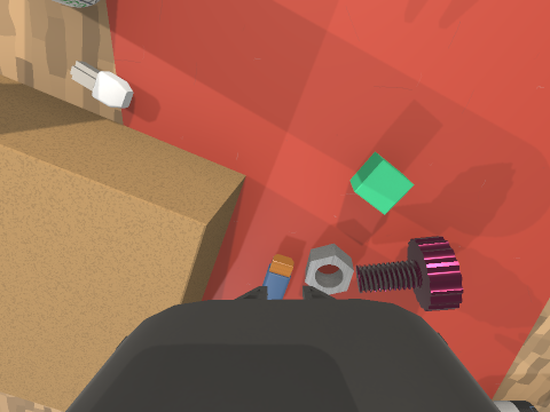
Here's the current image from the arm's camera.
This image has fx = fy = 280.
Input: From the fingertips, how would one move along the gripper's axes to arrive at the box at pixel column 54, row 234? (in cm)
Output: left: 10.8; up: 2.2; forward: 1.5
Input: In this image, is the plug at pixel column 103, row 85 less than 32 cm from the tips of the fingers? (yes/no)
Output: Yes.
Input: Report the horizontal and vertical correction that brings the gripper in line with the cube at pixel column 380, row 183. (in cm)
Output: right: 5.7; up: 4.0
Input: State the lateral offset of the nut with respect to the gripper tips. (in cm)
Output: right: 3.4
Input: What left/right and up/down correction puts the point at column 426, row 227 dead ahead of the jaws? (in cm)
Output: right: 10.2; up: 0.4
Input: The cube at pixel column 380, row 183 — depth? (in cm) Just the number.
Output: 16.6
